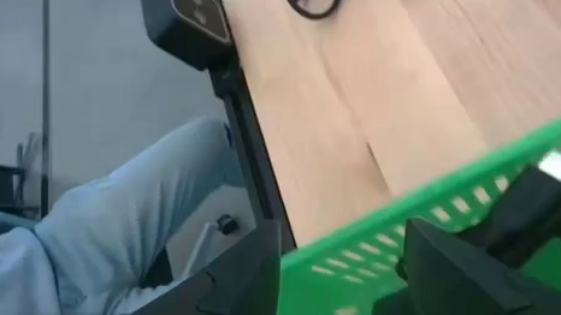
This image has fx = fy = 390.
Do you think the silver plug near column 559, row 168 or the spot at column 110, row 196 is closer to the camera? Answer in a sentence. Checking the silver plug near column 559, row 168 against the spot at column 110, row 196, the one with less depth is the silver plug near column 559, row 168.
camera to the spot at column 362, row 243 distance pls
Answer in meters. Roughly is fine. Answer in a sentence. Relative to the camera, the spot at column 362, row 243 sits at a depth of 0.13 m.
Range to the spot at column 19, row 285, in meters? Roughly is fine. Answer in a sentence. The z-distance from the camera to the spot at column 19, row 285 is 0.61 m.
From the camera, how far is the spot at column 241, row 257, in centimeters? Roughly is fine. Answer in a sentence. In this image, the depth of the spot at column 241, row 257 is roughly 8 cm.
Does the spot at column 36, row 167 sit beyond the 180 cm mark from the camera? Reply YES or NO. YES
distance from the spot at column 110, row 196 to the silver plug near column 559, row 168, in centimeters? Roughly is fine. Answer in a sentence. Taking depth into account, the spot at column 110, row 196 and the silver plug near column 559, row 168 are 70 cm apart.
